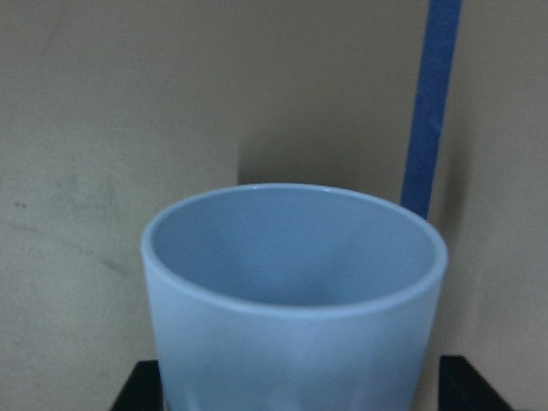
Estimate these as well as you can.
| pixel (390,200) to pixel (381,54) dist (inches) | 1.9 |
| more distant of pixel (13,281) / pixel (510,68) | pixel (13,281) |
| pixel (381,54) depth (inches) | 5.8 |
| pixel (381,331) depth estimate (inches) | 4.4 |
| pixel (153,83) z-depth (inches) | 6.1 |
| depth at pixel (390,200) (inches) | 6.3 |
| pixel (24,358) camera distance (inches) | 7.4 |
